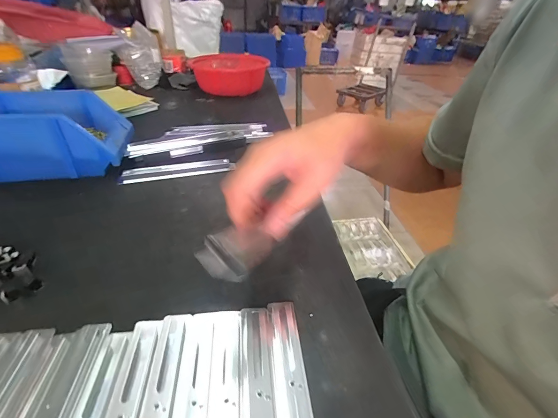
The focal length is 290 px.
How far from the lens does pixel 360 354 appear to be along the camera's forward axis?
0.908 ft

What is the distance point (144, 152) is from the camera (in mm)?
543

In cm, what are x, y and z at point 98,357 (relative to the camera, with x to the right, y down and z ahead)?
(-15.8, 13.1, 25.5)

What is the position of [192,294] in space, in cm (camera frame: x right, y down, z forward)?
(-9.7, 9.6, 32.4)

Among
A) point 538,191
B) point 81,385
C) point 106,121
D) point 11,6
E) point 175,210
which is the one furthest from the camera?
point 11,6

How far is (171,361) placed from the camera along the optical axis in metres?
0.254

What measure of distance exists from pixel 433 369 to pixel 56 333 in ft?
1.235

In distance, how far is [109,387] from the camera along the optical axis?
0.762 ft

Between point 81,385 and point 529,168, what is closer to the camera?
point 529,168

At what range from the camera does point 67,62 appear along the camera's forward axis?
0.785 metres

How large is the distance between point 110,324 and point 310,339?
0.654ft

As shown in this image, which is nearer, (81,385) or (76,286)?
(81,385)

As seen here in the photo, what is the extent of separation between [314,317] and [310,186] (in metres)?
0.138

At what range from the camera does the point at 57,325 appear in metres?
0.286

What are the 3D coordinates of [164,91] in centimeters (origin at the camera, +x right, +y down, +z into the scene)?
(-37.5, -38.4, 95.0)

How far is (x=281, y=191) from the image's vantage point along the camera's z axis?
0.268 m

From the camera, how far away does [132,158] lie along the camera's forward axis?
54.7cm

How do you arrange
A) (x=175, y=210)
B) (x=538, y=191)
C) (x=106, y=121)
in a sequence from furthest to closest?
(x=106, y=121) > (x=175, y=210) > (x=538, y=191)

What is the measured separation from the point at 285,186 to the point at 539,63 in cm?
20.0

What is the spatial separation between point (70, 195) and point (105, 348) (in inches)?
11.69

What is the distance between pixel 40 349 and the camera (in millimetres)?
260

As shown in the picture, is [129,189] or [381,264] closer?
[129,189]

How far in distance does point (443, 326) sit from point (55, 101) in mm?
697
